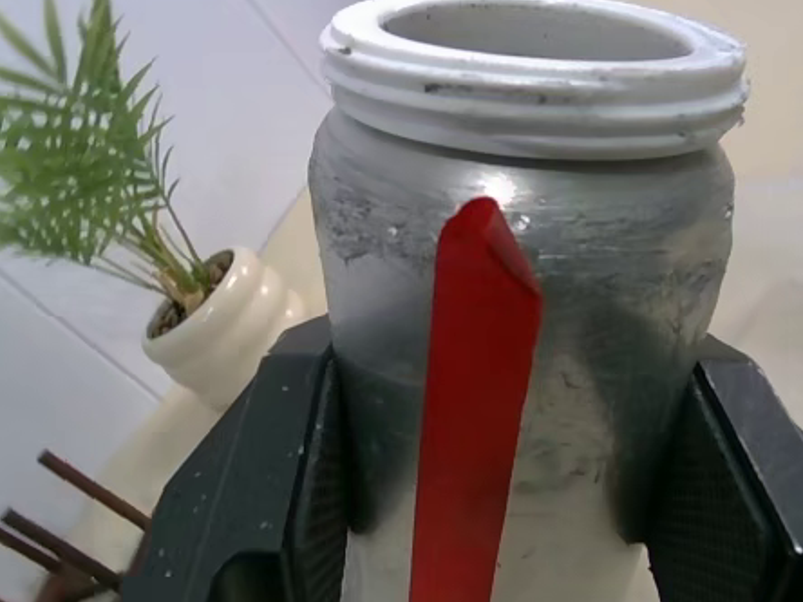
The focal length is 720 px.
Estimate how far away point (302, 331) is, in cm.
8.1
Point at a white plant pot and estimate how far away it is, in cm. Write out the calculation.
Position in the image: (210, 351)
Endpoints: (176, 380), (275, 272)
Size in pixels = √((275 - 176)² + (380 - 272)²) = 147 px
True size ≈ 10.6 cm
Distance = focal length × true size / size in pixels = 720 × 10.6 / 147 = 51.9 cm
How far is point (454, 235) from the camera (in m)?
0.060
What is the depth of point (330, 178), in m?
0.068
